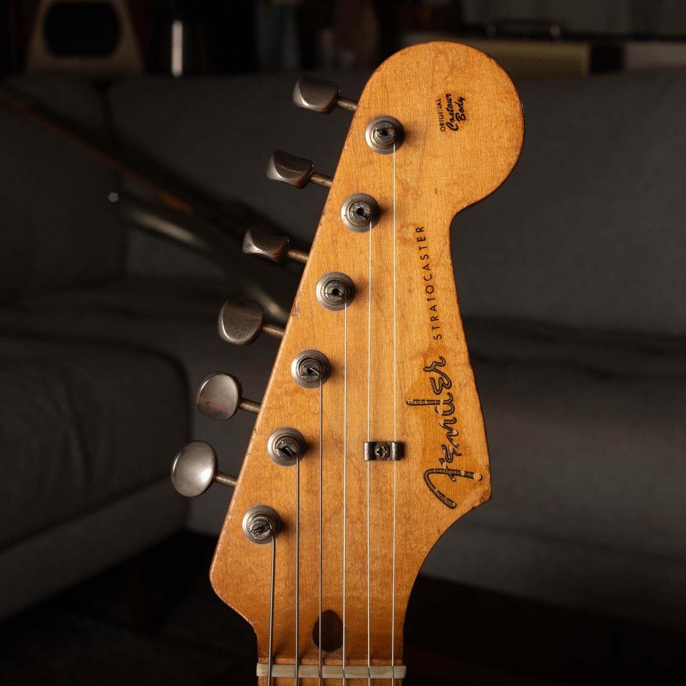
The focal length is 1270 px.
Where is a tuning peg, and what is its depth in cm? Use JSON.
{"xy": [197, 470], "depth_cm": 38.0}
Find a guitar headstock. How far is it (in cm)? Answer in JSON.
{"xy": [374, 374], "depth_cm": 38.3}
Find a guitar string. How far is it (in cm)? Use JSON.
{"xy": [394, 426], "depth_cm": 38.3}
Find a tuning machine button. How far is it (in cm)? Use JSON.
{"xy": [244, 322], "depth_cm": 37.2}
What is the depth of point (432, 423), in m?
0.38
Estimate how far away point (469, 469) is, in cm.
38.6
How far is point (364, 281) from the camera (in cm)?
37.9
